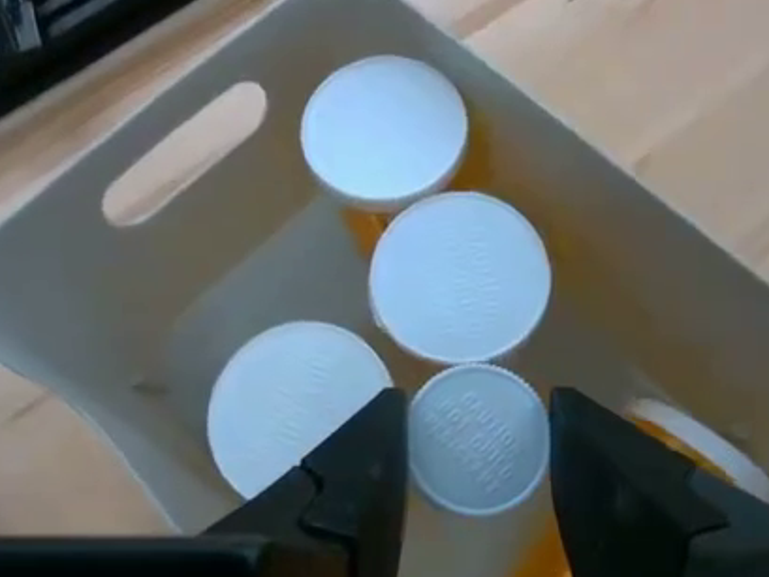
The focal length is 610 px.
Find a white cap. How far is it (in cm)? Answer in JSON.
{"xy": [478, 438], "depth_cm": 10.4}
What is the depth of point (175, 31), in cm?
27.3
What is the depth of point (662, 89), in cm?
25.2
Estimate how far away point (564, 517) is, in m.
0.091
